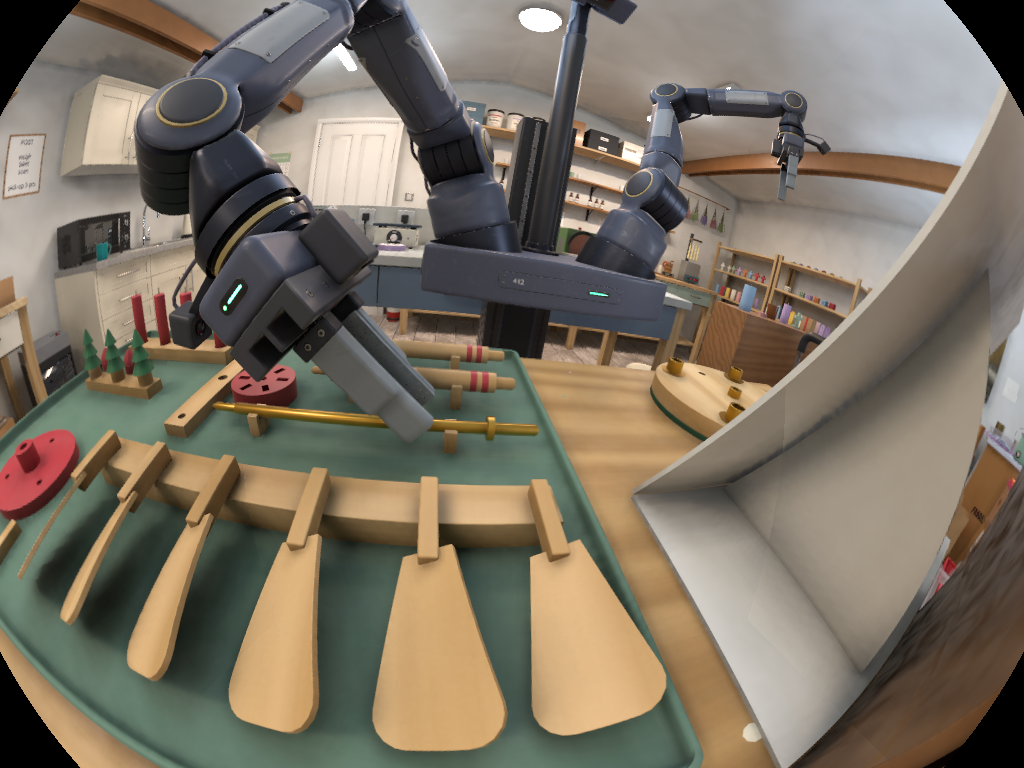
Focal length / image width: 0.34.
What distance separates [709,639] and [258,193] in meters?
0.30

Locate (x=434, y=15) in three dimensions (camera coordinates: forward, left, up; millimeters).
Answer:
(1319, 509, 2422)

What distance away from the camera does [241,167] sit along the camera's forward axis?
0.357 feet

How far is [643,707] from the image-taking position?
68mm

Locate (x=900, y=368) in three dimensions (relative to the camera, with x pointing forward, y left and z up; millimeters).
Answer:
(95, -194, 8)

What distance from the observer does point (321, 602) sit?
10.8 centimetres

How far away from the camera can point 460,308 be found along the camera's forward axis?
1.20m

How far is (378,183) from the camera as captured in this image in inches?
109.94

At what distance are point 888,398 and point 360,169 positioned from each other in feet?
12.17

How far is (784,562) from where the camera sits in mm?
152

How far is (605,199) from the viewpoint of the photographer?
330.3cm

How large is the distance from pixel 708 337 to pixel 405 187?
2987mm

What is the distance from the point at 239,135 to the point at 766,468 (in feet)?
1.20

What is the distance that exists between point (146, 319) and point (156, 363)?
2.25 meters

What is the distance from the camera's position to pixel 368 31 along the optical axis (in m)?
0.24

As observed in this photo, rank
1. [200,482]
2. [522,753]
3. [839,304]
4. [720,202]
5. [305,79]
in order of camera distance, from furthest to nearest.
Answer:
[720,202] > [839,304] > [305,79] > [200,482] > [522,753]

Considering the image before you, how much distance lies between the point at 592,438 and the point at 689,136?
369.4cm

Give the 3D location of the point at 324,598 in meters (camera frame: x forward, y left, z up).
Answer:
(0.110, 0.077, -0.088)

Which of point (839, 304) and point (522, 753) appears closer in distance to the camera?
point (522, 753)

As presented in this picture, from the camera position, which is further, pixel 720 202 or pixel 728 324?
pixel 720 202

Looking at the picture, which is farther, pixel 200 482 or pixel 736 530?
pixel 736 530

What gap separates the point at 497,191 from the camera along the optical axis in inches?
20.32

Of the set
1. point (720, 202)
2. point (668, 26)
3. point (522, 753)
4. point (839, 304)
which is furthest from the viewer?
point (720, 202)
